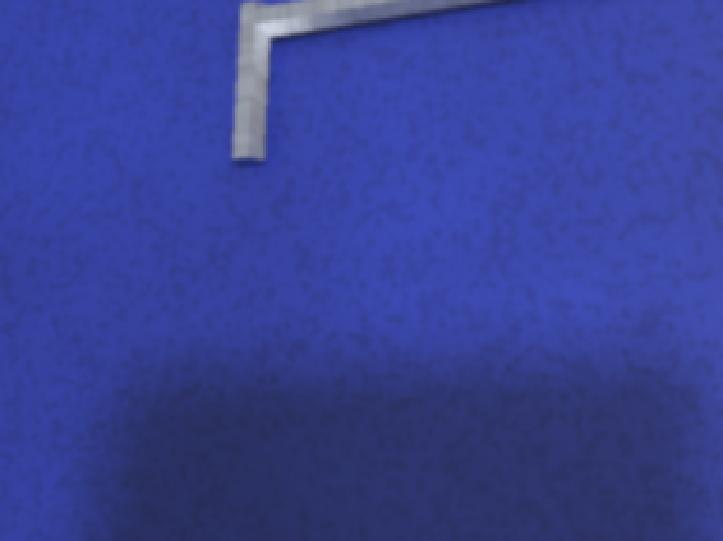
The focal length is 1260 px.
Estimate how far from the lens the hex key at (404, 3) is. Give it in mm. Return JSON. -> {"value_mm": 164}
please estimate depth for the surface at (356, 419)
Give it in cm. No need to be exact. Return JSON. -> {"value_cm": 16}
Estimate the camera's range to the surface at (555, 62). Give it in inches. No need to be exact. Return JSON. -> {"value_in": 6}
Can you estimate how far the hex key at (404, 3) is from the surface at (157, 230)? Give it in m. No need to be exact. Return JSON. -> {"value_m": 0.05}
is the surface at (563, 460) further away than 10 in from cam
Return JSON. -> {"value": false}
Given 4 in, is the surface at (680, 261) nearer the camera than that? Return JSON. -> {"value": false}
